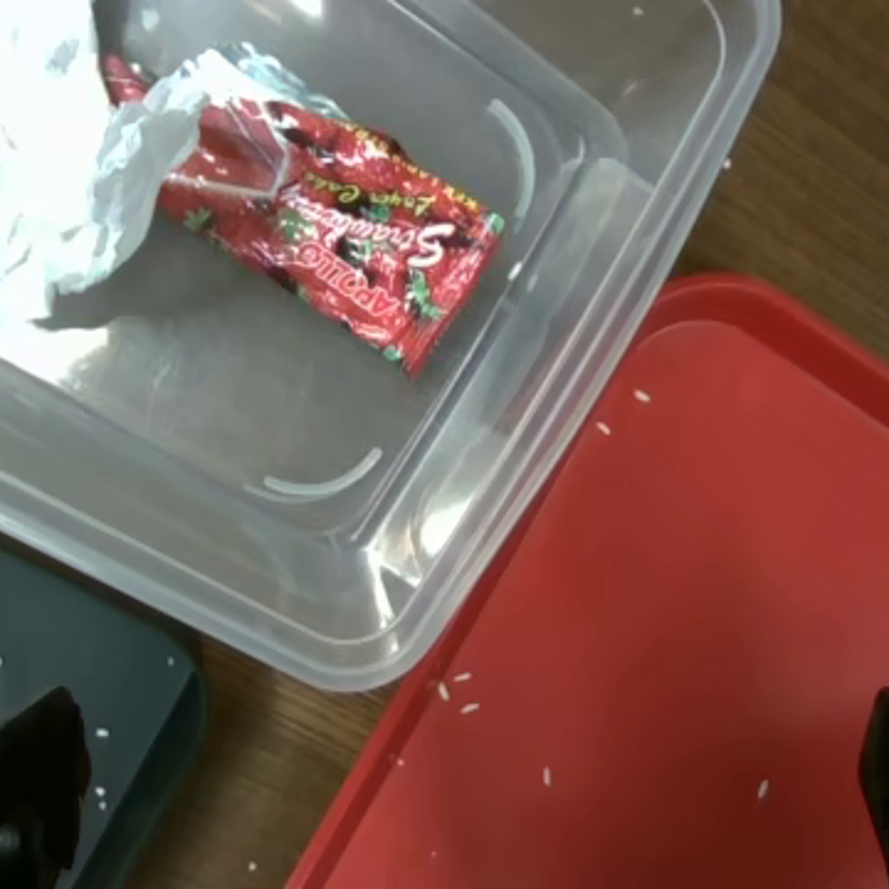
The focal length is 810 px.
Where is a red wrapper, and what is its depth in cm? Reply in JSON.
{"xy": [300, 188], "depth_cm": 23.3}
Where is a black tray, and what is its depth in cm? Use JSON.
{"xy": [70, 640], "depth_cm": 25.1}
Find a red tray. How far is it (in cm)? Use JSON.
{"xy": [788, 546], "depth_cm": 29.3}
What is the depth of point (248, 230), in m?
0.237
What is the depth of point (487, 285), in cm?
26.3
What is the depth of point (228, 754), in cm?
26.5
